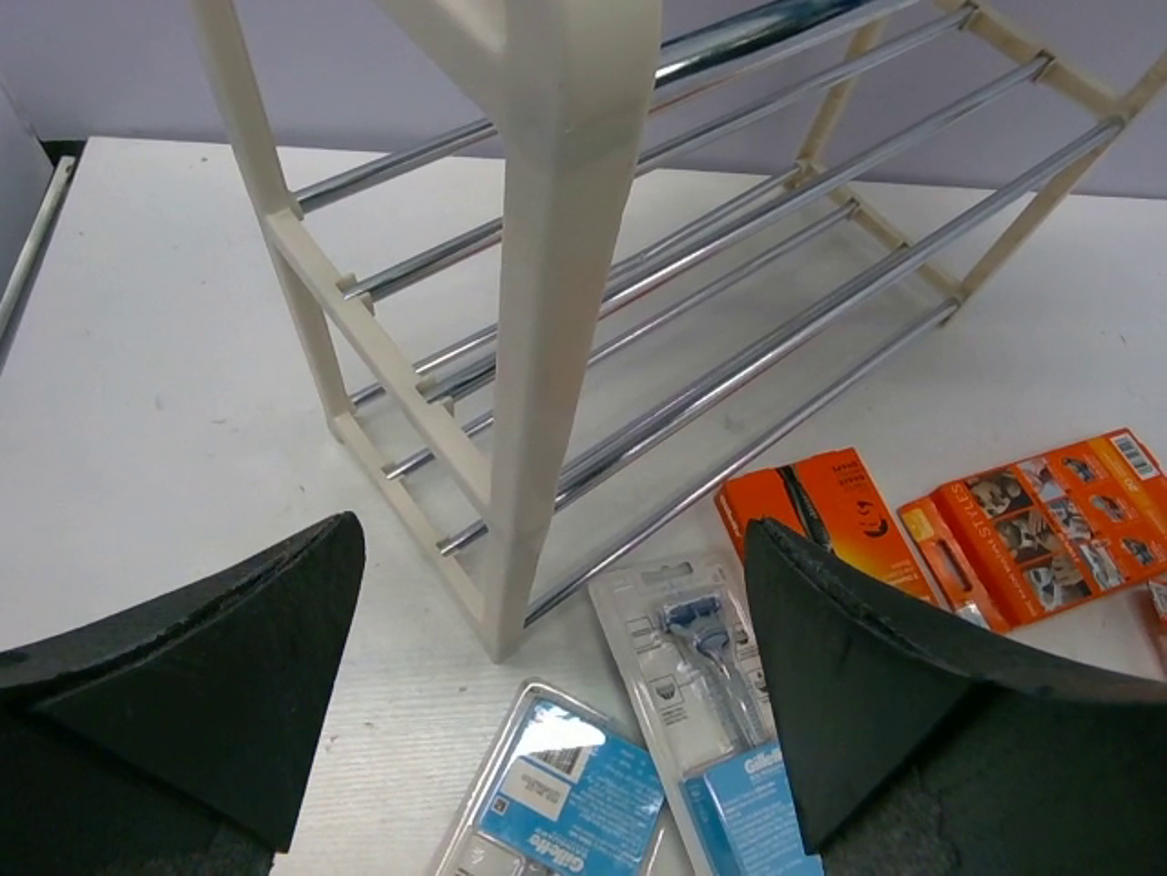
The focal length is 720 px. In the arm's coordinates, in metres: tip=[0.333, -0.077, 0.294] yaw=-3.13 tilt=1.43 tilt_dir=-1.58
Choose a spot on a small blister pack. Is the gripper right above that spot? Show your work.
Small blister pack: pixel (566, 798)
Going straight down, the gripper lands at: (506, 738)
Offset right in the image ≈ 0.032 m
Offset up in the image ≈ -0.029 m
Image right, in the arm's axes = (cos(yaw), sin(yaw)) = (cos(-3.13), sin(-3.13)) = (-1.000, -0.012)
Image up, in the arm's axes = (-sin(yaw), cos(yaw)) = (0.012, -1.000)
Move = offset right × image right + offset up × image up = 0.032 × (-1.000, -0.012) + (-0.029) × (0.012, -1.000) = (-0.032, 0.029) m
Goal = tip + move = (0.333, -0.077) + (-0.032, 0.029) = (0.301, -0.048) m
Distance to move = √((-0.032)² + 0.029²) = 0.043 m
Lined up (within 0.02 m)? 0.043 ≥ 0.02, so no
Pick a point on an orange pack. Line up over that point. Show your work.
Orange pack: pixel (1027, 539)
Going straight down, the gripper lands at: (506, 738)
Offset right in the image ≈ 0.325 m
Offset up in the image ≈ 0.127 m
Image right, in the arm's axes = (cos(yaw), sin(yaw)) = (cos(-3.13), sin(-3.13)) = (-1.000, -0.012)
Image up, in the arm's axes = (-sin(yaw), cos(yaw)) = (0.012, -1.000)
Move = offset right × image right + offset up × image up = 0.325 × (-1.000, -0.012) + 0.127 × (0.012, -1.000) = (-0.323, -0.131) m
Goal = tip + move = (0.333, -0.077) + (-0.323, -0.131) = (0.010, -0.208) m
Distance to move = √((-0.323)² + (-0.131)²) = 0.349 m
Lined up to begin with (within 0.02 m)? 0.349 ≥ 0.02, so no
